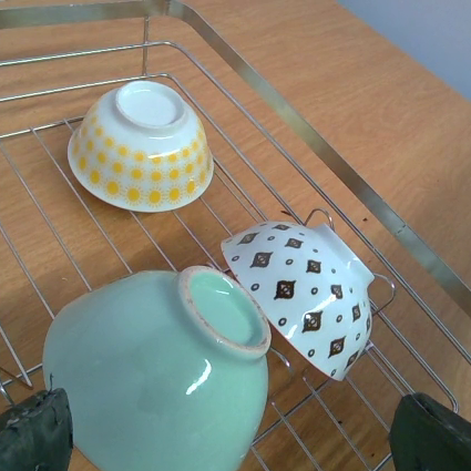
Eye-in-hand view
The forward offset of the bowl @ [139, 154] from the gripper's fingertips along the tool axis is 25.0 centimetres.
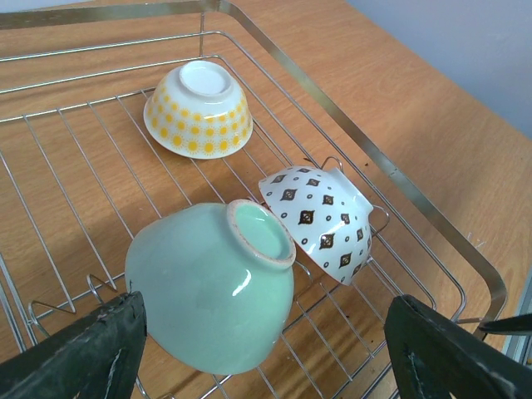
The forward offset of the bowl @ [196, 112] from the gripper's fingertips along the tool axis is 25.1 centimetres.
